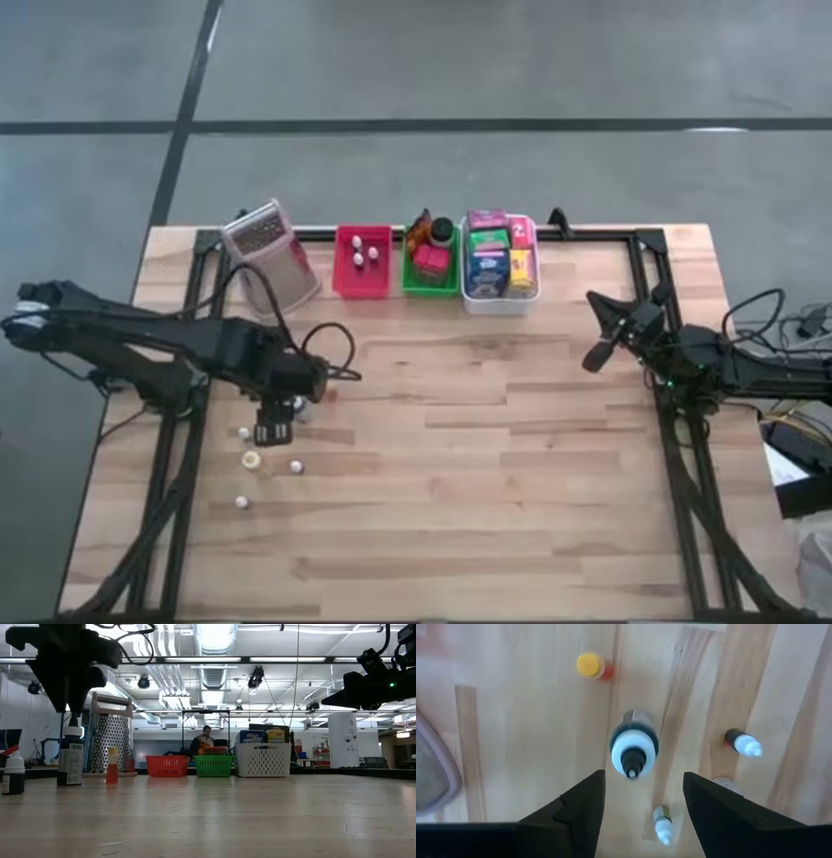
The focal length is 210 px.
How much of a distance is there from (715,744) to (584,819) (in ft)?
0.603

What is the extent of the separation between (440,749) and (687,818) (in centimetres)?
28.8

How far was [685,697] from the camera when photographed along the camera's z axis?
0.208m

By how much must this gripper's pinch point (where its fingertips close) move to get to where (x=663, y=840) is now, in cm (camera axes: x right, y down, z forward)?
(2.6, 7.5, 9.3)

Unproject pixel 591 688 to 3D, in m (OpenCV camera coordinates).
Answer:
(-0.034, -0.054, 0.210)

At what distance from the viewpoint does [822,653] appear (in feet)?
0.622

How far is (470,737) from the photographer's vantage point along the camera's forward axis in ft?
0.764

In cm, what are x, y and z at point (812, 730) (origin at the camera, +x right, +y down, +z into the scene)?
(18.7, -1.3, 20.9)

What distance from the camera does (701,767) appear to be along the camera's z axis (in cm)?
22.6

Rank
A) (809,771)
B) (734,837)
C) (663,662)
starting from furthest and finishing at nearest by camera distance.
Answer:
(809,771)
(663,662)
(734,837)

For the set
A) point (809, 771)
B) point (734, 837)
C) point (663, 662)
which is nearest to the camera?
point (734, 837)

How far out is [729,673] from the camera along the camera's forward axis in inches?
7.84

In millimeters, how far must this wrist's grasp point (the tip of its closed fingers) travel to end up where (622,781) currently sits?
129

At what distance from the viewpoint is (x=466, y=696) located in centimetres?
22.0

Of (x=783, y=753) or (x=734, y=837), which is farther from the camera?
(x=783, y=753)

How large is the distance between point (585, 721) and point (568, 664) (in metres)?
0.059

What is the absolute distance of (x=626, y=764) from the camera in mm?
110

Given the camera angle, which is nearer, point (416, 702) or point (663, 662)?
point (663, 662)

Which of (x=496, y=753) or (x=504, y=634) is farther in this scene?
(x=496, y=753)

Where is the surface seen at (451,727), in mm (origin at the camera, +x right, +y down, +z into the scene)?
(-193, -18, 230)

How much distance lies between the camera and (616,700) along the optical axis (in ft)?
0.697

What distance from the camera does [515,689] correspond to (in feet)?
0.706

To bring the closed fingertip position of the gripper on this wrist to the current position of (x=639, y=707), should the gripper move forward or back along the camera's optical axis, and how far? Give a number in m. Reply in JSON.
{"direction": "forward", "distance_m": 0.103}

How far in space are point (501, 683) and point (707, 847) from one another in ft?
0.757

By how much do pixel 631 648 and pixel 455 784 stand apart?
0.811ft

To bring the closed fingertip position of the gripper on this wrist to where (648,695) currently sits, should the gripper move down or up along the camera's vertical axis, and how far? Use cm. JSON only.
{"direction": "up", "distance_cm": 6.7}

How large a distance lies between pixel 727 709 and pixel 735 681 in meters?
0.028
